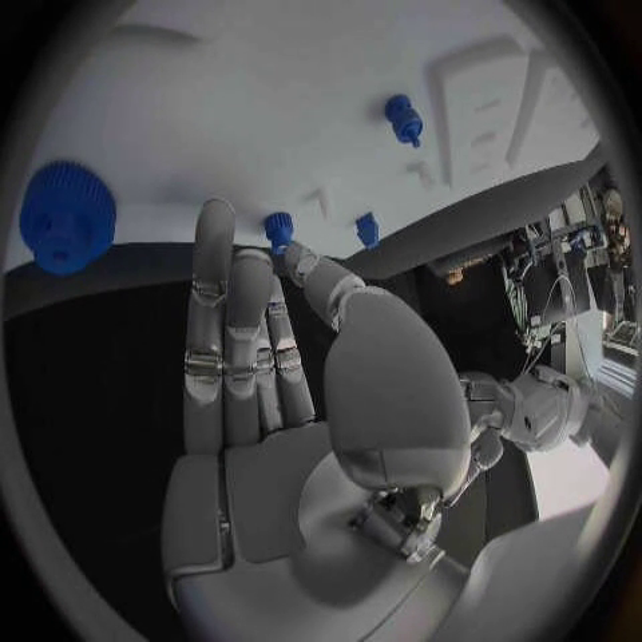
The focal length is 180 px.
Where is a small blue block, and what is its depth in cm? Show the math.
Position in the image: (280, 228)
Edge pixels: (266, 236), (292, 229)
Apparent size = √((292 − 266)² + (236 − 229)²) = 27 px
Real size ≈ 1.9 cm
Depth = focal length × real size / apparent size = 180 × 1.9 / 27 = 12.7 cm
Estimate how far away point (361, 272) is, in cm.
41.4
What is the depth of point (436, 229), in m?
0.24
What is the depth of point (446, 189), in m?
0.13
